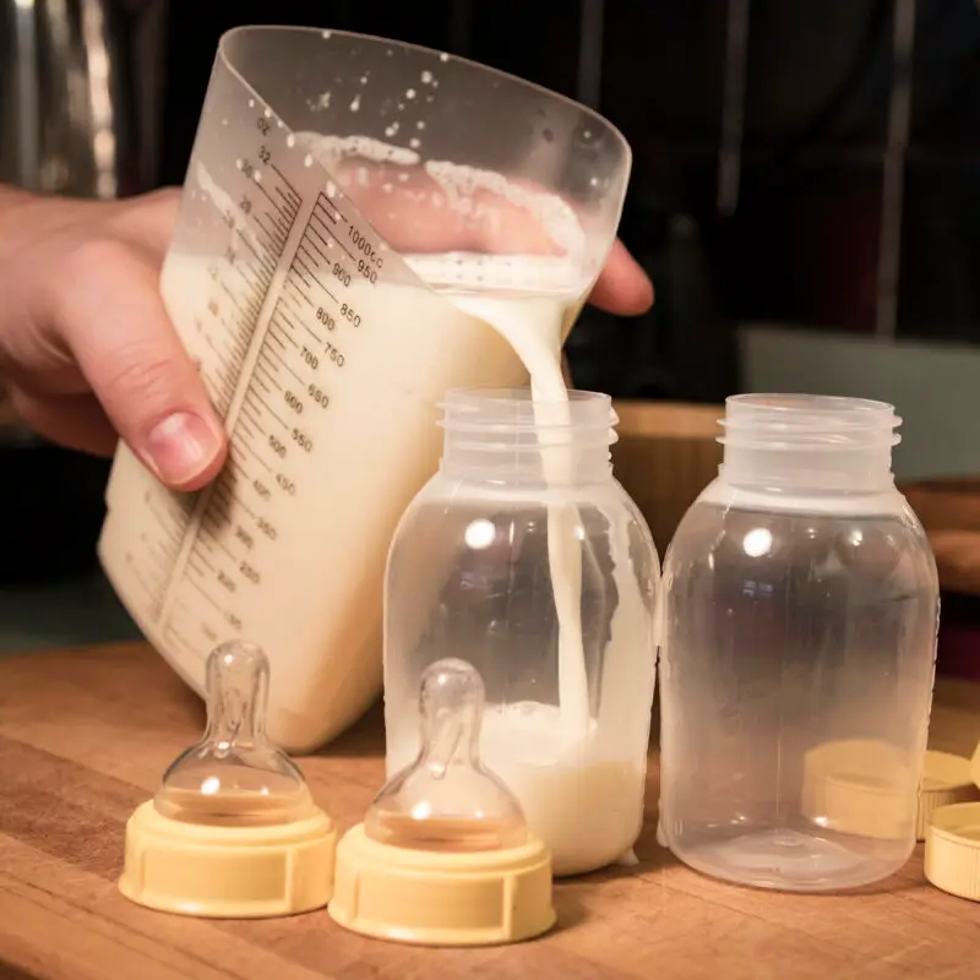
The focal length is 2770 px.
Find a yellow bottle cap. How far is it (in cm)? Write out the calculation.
Position in the image: (445, 839)
Opposite edges: (440, 945), (452, 660)
Apparent size = √((452 - 440)² + (945 - 660)²) = 285 px
Real size ≈ 5.8 cm
Distance = focal length · real size / apparent size = 2770 · 5.8 / 285 = 56.4 cm
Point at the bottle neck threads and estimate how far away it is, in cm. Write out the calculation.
Position in the image: (809, 444)
Opposite edges: (720, 439), (897, 444)
Apparent size = √((897 - 720)² + (444 - 439)²) = 177 px
Real size ≈ 3.8 cm
Distance = focal length · real size / apparent size = 2770 · 3.8 / 177 = 59.5 cm
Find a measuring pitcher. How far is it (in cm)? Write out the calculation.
Position in the image: (344, 336)
Opposite edges: (202, 689), (447, 56)
Apparent size = √((447 - 202)² + (689 - 56)²) = 679 px
Real size ≈ 16.9 cm
Distance = focal length · real size / apparent size = 2770 · 16.9 / 679 = 68.9 cm
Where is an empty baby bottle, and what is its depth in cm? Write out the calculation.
Position in the image: (796, 652)
Opposite edges: (785, 887), (811, 398)
Apparent size = √((811 - 785)² + (887 - 398)²) = 490 px
Real size ≈ 10.9 cm
Distance = focal length · real size / apparent size = 2770 · 10.9 / 490 = 61.6 cm
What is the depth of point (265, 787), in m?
0.59
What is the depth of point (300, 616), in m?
0.69
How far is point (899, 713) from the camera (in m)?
0.62
